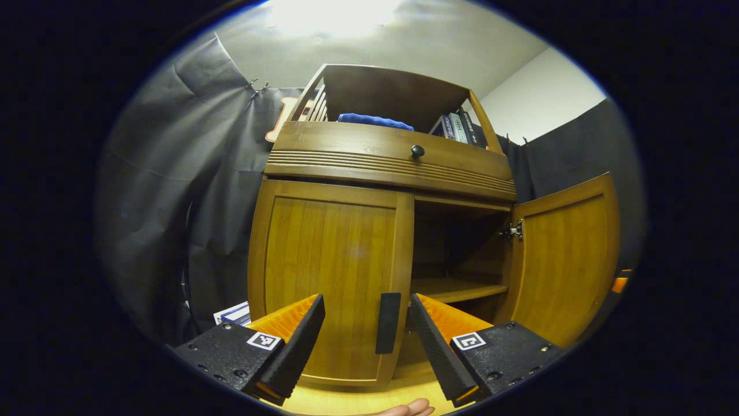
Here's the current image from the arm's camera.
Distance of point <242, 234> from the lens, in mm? 570 mm
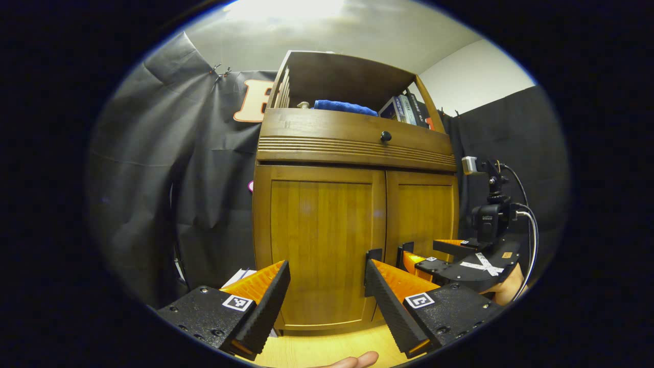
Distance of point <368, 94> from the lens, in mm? 657 mm
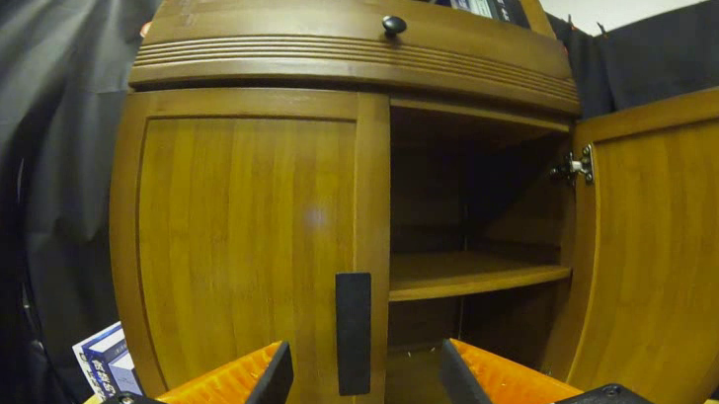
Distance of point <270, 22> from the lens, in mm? 269 mm
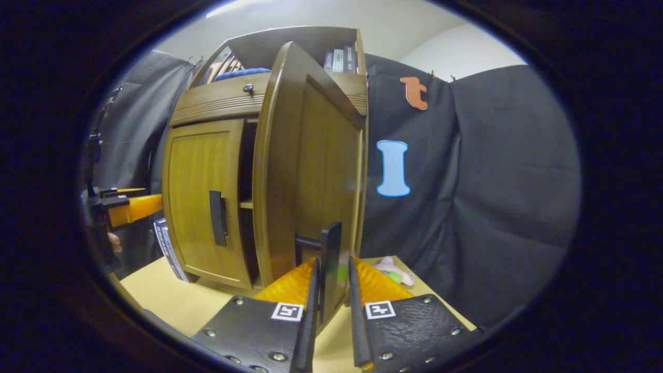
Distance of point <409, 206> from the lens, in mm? 819 mm
